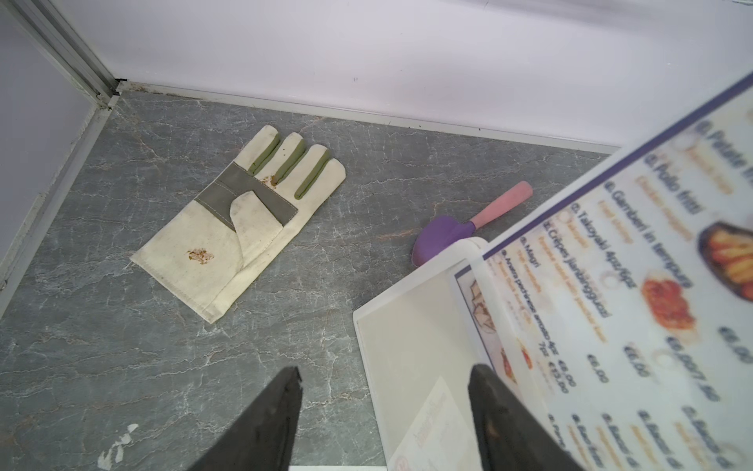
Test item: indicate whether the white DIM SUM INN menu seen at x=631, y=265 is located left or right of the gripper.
right

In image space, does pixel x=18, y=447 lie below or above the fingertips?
below

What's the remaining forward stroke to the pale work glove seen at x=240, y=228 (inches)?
9.6

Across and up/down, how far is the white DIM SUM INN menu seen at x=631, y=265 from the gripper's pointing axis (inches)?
right 3.8; up 1.3

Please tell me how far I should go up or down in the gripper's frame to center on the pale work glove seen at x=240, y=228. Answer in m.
down 0.062

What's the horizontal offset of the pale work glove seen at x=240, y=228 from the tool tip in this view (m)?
left 0.180

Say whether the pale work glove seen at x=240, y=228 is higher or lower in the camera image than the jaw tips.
higher

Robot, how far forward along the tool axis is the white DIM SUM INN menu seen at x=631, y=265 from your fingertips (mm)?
22

